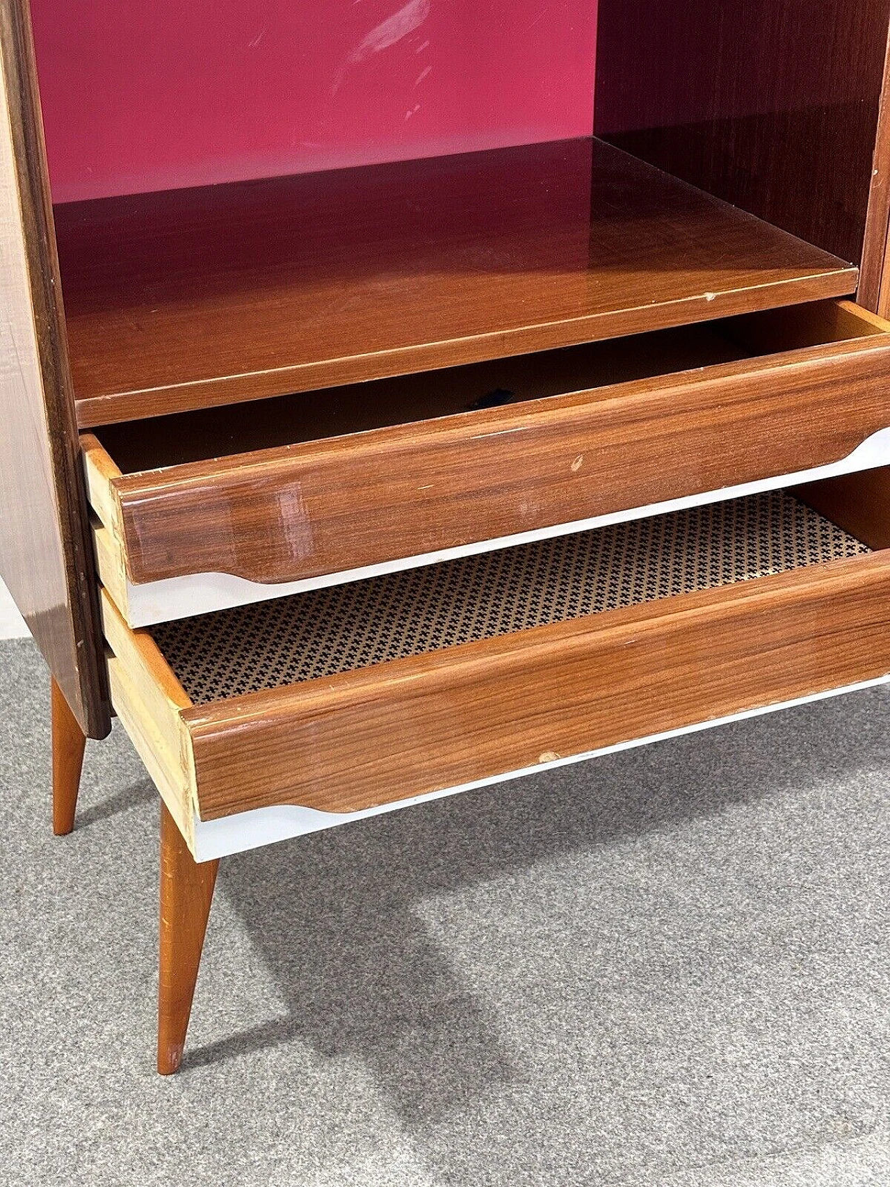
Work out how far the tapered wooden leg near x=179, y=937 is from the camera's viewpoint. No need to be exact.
170 cm

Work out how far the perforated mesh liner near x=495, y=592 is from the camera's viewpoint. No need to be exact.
182 cm

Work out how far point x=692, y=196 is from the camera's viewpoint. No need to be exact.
197 cm

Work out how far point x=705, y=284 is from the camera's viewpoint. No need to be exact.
177 cm

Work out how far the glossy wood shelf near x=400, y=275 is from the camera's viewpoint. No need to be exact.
181 cm

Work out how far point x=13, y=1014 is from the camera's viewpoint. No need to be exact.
183 cm

